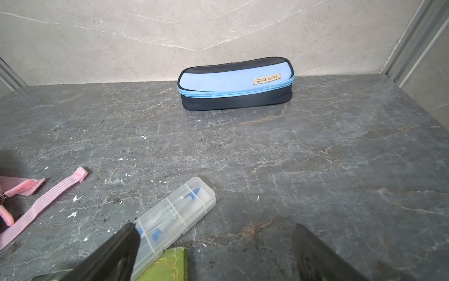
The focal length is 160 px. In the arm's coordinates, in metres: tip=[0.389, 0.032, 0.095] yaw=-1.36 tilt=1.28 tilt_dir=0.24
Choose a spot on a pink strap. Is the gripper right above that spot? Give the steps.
Pink strap: at (45, 199)
Going straight down, the gripper lands at: (223, 264)
Gap right in the image ≈ -0.257 m
Gap up in the image ≈ 0.079 m
Image right, in the arm's axes = (cos(yaw), sin(yaw)) = (cos(-1.36), sin(-1.36)) = (0.209, -0.978)
Image up, in the arm's axes = (-sin(yaw), cos(yaw)) = (0.978, 0.209)
Move = gap right × image right + gap up × image up = -0.257 × (0.209, -0.978) + 0.079 × (0.978, 0.209) = (0.024, 0.268) m
Target = tip + move = (0.389, 0.032) + (0.024, 0.268) = (0.413, 0.300) m
Distance to move = √(0.024² + 0.268²) = 0.269 m
Lined up (within 0.02 m)? 0.269 ≥ 0.02, so no
